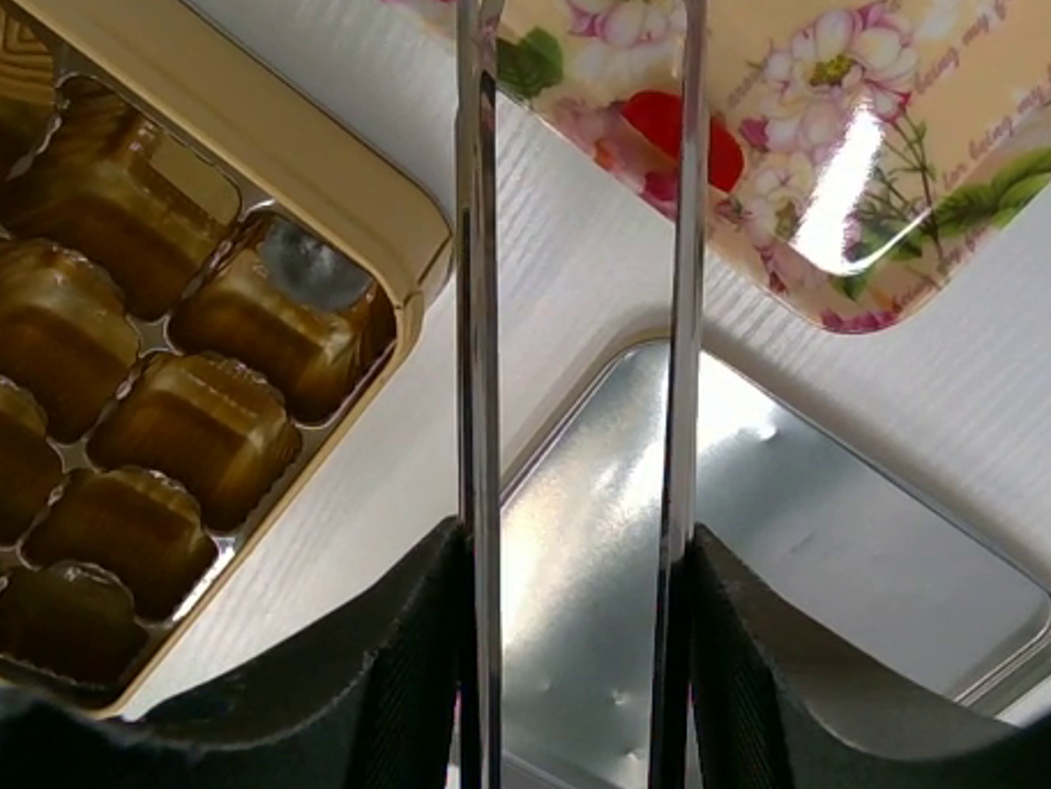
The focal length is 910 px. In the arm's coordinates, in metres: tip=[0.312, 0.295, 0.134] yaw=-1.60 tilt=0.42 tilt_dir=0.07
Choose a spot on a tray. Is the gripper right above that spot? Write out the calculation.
Tray: pixel (927, 35)
Going straight down, the gripper lands at: (600, 305)
Error right in the image ≈ 0.078 m
Error up in the image ≈ 0.071 m
Image right, in the arm's axes = (cos(yaw), sin(yaw)) = (cos(-1.60), sin(-1.60)) = (-0.029, -1.000)
Image up, in the arm's axes = (-sin(yaw), cos(yaw)) = (1.000, -0.029)
Move = error right × image right + error up × image up = 0.078 × (-0.029, -1.000) + 0.071 × (1.000, -0.029) = (0.069, -0.080) m
Target = tip + move = (0.312, 0.295) + (0.069, -0.080) = (0.381, 0.215) m
Distance to move = √(0.069² + (-0.080)²) = 0.106 m
Lined up (within 0.02 m)? 0.106 ≥ 0.02, so no
